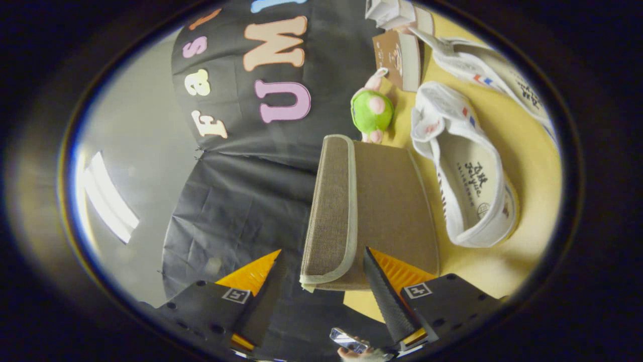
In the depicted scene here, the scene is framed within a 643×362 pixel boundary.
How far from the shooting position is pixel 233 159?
3.670ft

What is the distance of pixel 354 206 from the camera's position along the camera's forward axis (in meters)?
0.173

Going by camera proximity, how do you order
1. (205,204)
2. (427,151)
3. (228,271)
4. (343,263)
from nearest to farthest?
(343,263)
(427,151)
(228,271)
(205,204)

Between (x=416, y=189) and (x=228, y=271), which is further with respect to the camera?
(x=228, y=271)

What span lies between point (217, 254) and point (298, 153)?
35.46 inches

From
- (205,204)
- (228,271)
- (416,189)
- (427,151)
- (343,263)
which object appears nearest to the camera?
(343,263)

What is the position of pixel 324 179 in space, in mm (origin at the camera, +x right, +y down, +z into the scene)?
(0, -10, 193)

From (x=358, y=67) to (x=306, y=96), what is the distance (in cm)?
32.2

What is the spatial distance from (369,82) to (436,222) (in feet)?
1.385

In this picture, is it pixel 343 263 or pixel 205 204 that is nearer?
pixel 343 263

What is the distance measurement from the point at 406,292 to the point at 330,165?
0.597 ft

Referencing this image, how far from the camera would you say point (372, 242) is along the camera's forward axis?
0.507 ft

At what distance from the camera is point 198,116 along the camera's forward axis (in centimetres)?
81.6

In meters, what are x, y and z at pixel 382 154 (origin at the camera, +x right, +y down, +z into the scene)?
(0.093, -0.061, 0.253)

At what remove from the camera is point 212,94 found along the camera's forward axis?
674 mm

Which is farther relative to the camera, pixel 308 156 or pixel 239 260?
pixel 308 156

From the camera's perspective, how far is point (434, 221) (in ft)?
0.606

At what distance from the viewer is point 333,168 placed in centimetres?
20.8

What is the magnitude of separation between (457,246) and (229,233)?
1022mm

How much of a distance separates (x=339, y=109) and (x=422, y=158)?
0.669m

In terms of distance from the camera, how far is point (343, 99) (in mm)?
714

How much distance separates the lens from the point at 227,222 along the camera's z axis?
85.9 centimetres

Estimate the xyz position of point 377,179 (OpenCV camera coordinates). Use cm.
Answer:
(6.9, -1.1, 21.2)
